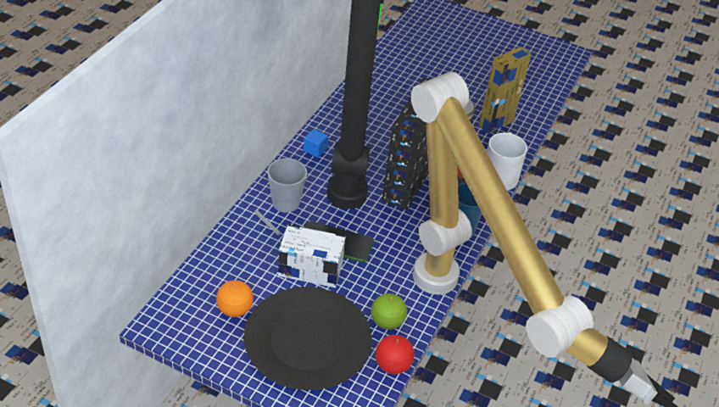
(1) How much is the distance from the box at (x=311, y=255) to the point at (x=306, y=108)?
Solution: 95 centimetres
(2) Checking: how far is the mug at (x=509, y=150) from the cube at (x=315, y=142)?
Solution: 43 centimetres
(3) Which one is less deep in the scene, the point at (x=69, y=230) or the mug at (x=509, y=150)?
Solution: The point at (x=69, y=230)
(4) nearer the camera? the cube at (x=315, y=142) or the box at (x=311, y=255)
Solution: The box
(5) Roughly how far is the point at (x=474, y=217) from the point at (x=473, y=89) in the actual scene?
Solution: 53 centimetres
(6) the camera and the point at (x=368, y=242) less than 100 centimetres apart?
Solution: Nope
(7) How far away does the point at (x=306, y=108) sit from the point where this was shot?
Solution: 265 centimetres
